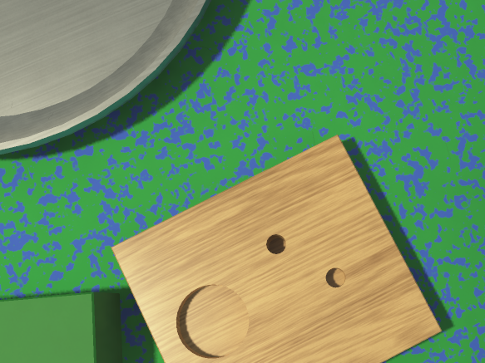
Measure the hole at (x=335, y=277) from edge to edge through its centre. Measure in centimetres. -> 1.0
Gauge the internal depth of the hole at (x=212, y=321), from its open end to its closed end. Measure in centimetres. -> 0.8
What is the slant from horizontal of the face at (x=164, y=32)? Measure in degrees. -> 28
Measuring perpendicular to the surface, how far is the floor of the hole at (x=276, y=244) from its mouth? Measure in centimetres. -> 1.8
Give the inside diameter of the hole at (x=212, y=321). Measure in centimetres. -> 3.5
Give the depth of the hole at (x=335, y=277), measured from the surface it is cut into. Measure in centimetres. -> 0.9
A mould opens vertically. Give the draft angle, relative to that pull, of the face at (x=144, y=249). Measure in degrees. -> 90
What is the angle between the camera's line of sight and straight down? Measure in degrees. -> 12
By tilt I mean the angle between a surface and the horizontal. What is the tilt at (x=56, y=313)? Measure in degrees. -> 0
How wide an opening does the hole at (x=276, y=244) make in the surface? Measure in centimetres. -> 1.0
